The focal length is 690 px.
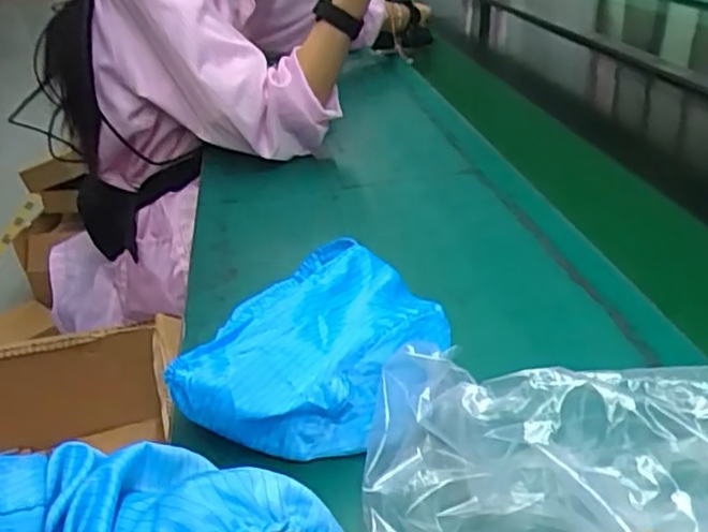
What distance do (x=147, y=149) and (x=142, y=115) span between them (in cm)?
6.9

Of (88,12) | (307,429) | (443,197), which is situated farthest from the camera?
(88,12)

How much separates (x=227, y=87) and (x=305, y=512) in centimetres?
67.3

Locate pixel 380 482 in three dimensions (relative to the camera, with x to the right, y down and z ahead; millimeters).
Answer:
(14, 116, 369)

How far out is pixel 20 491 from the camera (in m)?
0.29

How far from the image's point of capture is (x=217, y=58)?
2.894 ft

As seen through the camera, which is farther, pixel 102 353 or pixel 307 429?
pixel 102 353

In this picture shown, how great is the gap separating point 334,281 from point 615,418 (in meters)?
0.26

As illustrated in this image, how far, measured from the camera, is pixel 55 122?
3.969 ft

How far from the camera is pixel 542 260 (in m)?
0.66

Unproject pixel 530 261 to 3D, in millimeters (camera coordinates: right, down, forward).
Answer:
(171, -5, 666)

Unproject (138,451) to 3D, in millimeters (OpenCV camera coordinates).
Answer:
(-109, 94, 347)

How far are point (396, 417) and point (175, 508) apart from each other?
0.15 metres

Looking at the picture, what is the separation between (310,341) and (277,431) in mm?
62

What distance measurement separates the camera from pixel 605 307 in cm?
58.3

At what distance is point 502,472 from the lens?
1.166 feet

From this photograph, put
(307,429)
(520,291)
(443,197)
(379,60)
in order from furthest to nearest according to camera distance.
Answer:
(379,60)
(443,197)
(520,291)
(307,429)

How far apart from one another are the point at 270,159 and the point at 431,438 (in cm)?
61.9

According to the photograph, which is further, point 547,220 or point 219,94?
point 219,94

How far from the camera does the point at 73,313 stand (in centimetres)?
118.5

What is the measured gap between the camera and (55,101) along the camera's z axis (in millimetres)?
1174

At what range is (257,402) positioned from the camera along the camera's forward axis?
429 mm
